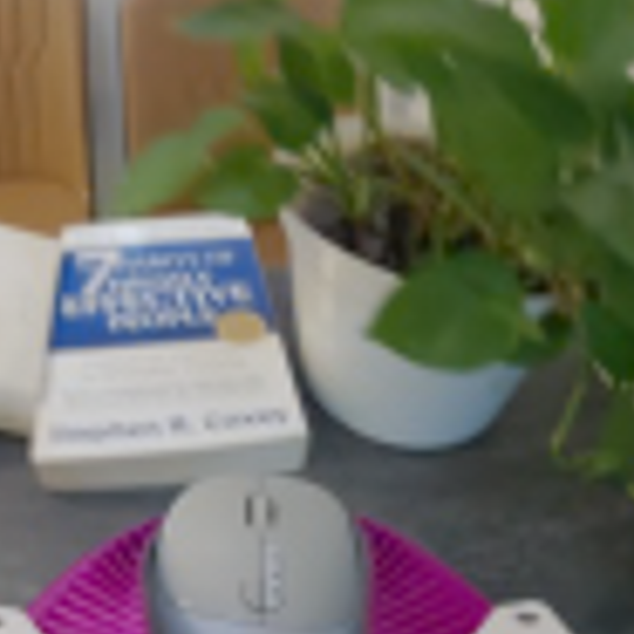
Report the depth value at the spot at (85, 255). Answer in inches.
About 15.4 inches.
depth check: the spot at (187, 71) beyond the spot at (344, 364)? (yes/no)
Yes.
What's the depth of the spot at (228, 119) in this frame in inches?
About 9.2 inches.
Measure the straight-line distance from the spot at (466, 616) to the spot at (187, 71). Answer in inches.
About 33.5 inches.
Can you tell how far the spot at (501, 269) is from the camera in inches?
About 7.0 inches.
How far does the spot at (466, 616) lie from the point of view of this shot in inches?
About 4.0 inches.
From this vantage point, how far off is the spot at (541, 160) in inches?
About 5.2 inches.
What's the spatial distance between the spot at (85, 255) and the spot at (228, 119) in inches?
About 8.0 inches.
